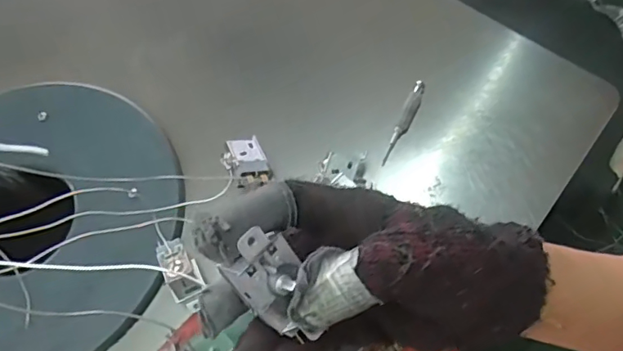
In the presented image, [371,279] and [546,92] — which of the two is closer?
[371,279]

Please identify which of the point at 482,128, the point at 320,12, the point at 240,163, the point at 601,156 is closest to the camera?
the point at 240,163

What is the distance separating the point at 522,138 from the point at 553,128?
0.120 ft

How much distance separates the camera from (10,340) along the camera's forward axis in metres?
0.485

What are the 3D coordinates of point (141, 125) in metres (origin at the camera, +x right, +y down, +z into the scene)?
(-0.184, -0.054, 0.563)

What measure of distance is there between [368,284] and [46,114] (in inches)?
19.00

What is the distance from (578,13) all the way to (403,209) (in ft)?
2.610

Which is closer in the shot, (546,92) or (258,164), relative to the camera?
(258,164)

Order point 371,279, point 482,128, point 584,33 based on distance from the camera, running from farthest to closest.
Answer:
point 584,33
point 482,128
point 371,279

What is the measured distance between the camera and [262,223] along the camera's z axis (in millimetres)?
250

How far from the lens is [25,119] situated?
56.8 cm

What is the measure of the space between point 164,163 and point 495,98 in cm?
36.2

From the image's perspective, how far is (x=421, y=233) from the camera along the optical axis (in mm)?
233

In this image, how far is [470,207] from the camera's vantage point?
19.30 inches

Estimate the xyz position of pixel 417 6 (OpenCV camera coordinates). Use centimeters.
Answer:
(12.7, -20.3, 59.4)

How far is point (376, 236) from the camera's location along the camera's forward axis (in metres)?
0.235

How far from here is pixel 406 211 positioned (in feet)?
0.818

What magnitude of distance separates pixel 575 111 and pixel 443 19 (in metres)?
0.186

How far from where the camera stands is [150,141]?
553 mm

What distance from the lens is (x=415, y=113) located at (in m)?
0.533

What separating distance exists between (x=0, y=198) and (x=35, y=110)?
3.90 inches

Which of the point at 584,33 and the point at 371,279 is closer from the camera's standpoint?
the point at 371,279

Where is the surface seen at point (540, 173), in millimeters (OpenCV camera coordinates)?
(233, -2, 498)
